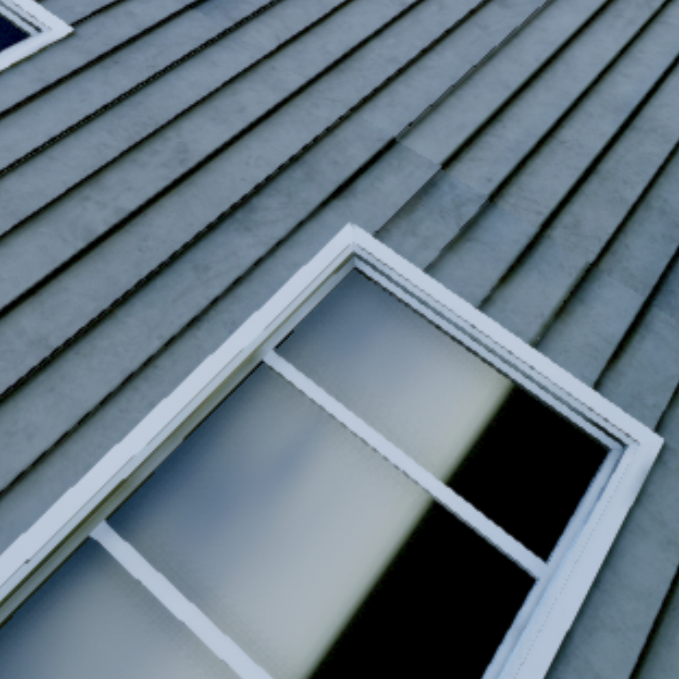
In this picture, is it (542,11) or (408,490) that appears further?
(542,11)

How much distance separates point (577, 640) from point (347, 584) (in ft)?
2.28

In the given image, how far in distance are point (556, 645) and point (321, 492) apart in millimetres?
819

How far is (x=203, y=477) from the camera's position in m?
2.31

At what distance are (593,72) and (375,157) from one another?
1.30 m

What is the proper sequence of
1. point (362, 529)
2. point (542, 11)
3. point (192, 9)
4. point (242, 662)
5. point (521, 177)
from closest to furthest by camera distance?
point (242, 662)
point (362, 529)
point (521, 177)
point (192, 9)
point (542, 11)

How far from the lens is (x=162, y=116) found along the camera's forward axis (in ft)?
9.55

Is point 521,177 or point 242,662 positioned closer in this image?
point 242,662

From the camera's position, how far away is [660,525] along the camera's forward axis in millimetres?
2288

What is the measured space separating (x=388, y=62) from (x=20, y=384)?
2.11m

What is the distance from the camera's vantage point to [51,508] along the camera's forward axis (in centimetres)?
218

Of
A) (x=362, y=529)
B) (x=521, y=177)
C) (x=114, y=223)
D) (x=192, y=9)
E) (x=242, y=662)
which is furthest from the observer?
(x=192, y=9)

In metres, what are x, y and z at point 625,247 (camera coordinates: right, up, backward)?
(1.20, 0.40, -2.81)

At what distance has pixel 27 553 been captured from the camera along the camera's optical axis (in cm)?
212

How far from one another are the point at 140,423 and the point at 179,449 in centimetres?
15

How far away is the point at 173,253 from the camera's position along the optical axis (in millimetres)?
2607

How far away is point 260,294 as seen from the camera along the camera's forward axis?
2564 millimetres

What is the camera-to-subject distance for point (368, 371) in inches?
99.2

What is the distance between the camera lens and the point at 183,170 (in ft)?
9.14

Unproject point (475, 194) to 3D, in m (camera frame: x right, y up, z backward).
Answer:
(0.58, 0.62, -2.86)

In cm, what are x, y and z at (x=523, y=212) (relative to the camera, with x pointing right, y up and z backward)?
(78, 55, -284)

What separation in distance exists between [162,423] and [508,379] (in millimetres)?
1207

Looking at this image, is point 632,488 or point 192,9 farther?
point 192,9
